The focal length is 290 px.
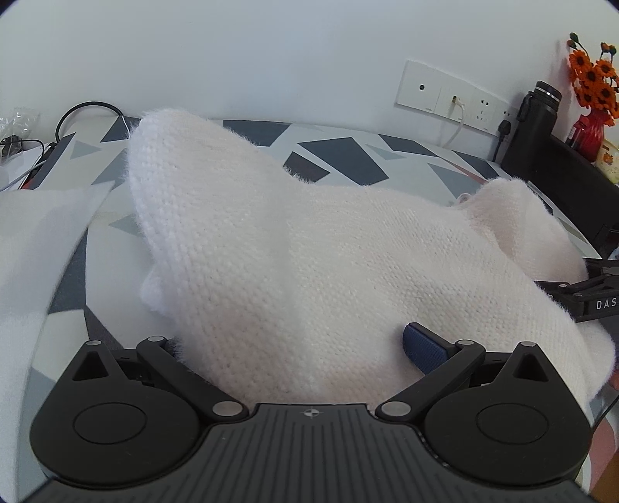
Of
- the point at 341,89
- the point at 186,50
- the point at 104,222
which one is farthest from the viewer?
the point at 341,89

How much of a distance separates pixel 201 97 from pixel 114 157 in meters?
0.173

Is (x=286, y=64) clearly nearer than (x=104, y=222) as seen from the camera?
No

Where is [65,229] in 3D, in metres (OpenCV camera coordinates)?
(-0.214, -0.024, 0.183)

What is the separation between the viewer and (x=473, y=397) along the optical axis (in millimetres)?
58

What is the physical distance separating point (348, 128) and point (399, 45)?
182mm

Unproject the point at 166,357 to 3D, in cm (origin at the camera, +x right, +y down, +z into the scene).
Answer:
(-4.7, 3.3, 8.2)

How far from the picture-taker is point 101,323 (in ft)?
0.446

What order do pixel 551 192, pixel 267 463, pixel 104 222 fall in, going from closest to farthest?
pixel 267 463, pixel 104 222, pixel 551 192

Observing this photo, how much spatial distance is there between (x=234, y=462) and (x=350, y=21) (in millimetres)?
506

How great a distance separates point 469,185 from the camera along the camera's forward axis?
39.6 centimetres

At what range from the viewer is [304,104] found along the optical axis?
1.391ft

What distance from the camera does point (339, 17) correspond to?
12.95 inches

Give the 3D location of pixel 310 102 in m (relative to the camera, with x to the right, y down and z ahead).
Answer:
(0.000, -0.251, 0.425)

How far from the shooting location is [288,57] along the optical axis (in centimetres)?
36.5

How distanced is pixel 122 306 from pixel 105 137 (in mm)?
319

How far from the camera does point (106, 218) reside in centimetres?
20.2

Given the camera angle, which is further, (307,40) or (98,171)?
(307,40)

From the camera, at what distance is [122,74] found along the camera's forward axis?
12.19 inches

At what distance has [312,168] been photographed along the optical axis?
0.318 metres

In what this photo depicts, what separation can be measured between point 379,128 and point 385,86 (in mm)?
81

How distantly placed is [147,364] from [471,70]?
0.637 meters
